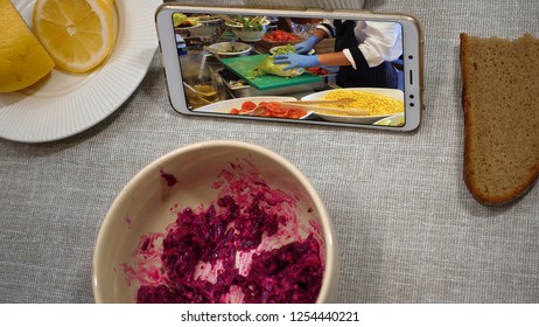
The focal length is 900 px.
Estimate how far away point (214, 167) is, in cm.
53.4
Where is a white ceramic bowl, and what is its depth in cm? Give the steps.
Location: (195, 192)
Endpoints: (99, 231), (314, 189)
Size in the image = √((314 − 99)² + (231 − 189)²) = 219 px
Actual size ≈ 12.5 cm
Distance from the camera = focal length × actual size ÷ size in the image = 900 × 12.5 ÷ 219 = 51.4 cm
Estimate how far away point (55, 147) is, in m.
0.603
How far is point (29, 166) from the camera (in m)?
0.603
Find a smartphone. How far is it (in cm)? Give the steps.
Location: (293, 95)
Endpoints: (162, 53), (421, 78)
Size in the image = √((421 − 162)² + (78 − 53)²) = 260 px
Actual size ≈ 16.0 cm
Distance from the camera = focal length × actual size ÷ size in the image = 900 × 16.0 ÷ 260 = 55.4 cm
